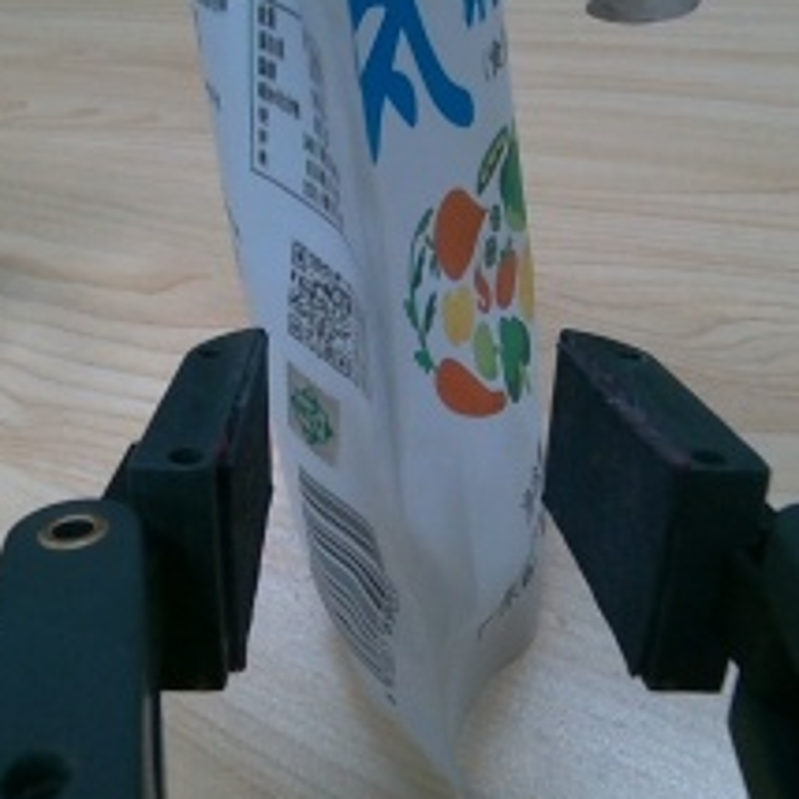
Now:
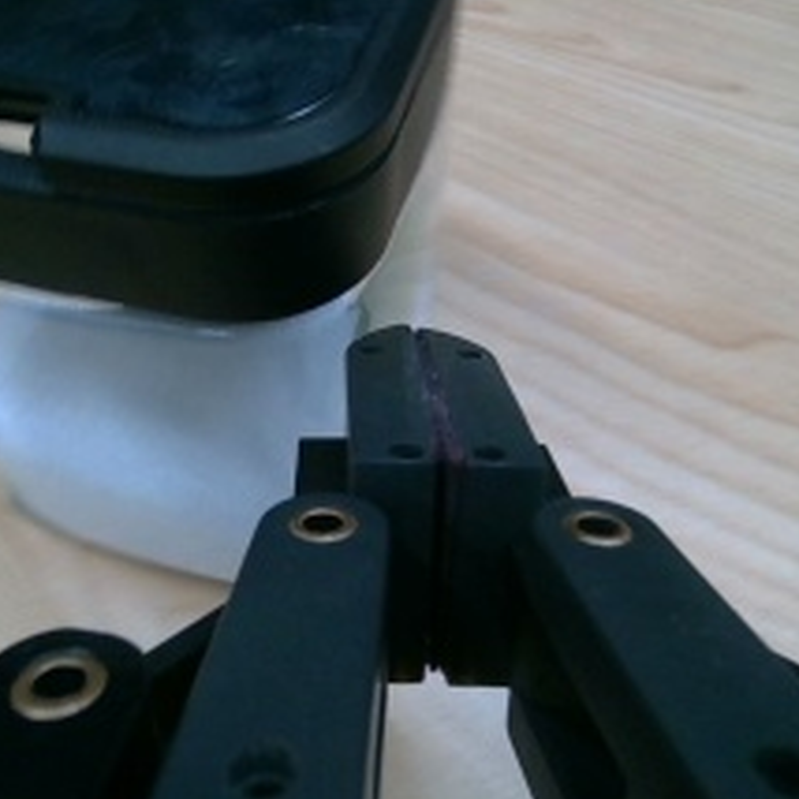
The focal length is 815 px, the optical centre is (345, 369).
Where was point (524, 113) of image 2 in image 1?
[81, 178]
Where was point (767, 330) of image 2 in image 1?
[188, 275]
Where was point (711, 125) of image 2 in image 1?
[210, 155]
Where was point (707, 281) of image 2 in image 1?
[162, 255]
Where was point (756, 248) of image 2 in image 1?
[204, 227]
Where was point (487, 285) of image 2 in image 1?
[12, 293]
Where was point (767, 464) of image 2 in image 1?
[153, 352]
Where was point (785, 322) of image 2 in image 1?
[203, 267]
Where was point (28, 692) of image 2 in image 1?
on the gripper
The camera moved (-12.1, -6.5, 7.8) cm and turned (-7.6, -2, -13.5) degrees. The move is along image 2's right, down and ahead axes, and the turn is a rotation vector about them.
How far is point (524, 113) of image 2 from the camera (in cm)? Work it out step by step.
In image 1: (81, 178)
Lens distortion: small
Without the rotation = (81, 178) rotated by (7.6, 2, 13.5) degrees = (167, 7)
Disparity in x = 167 − 524 = -357 px
Pixels from centre = 167 − 345 = -178 px
Depth = (focal length × move right − pixels from centre × move ahead) ÷ disparity = (815 × (-12.1) − (-178) × 7.8) ÷ (-357) = (-9861.5 − (-1388.4)) ÷ (-357) = -8473.1 ÷ (-357) = 23.7 cm
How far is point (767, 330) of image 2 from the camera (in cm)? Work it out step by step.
In image 1: (188, 275)
Lens distortion: small
Without the rotation = (188, 275) rotated by (7.6, 2, 13.5) degrees = (253, 133)
Disparity in x = 253 − 767 = -514 px
Pixels from centre = 253 − 345 = -92 px
Depth = (focal length × move right − pixels from centre × move ahead) ÷ disparity = (815 × (-12.1) − (-92) × 7.8) ÷ (-514) = (-9861.5 − (-717.6)) ÷ (-514) = -9143.9 ÷ (-514) = 17.8 cm
